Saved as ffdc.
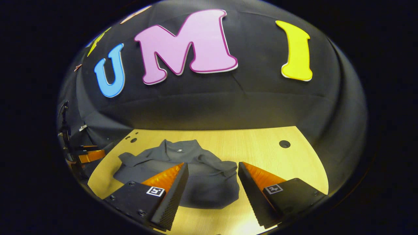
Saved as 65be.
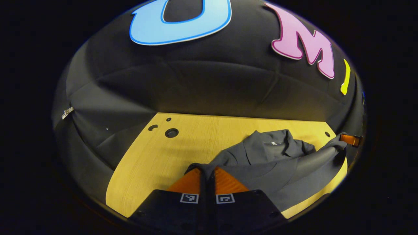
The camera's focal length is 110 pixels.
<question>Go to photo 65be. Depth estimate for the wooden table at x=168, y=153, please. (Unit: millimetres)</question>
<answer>297mm.</answer>
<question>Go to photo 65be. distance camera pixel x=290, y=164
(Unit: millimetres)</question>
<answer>217mm.</answer>
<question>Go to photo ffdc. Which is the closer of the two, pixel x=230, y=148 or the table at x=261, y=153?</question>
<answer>The table at x=261, y=153.</answer>
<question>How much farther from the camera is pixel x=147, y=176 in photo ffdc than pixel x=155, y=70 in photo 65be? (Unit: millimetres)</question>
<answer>59mm.</answer>
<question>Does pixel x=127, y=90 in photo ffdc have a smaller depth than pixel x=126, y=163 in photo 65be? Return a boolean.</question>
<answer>False</answer>
